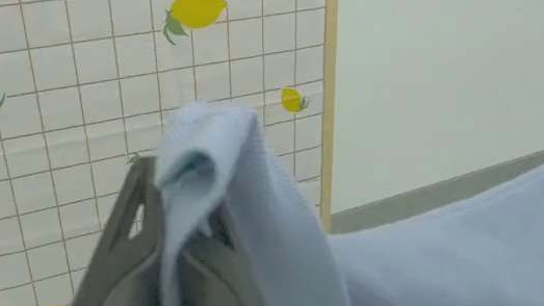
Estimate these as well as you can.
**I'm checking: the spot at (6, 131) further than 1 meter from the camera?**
no

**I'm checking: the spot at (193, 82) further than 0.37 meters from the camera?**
yes

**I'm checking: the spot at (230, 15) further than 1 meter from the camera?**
no

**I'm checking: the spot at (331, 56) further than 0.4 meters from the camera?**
yes

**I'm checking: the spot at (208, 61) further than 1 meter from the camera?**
no

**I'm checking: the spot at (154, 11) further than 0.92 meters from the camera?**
no

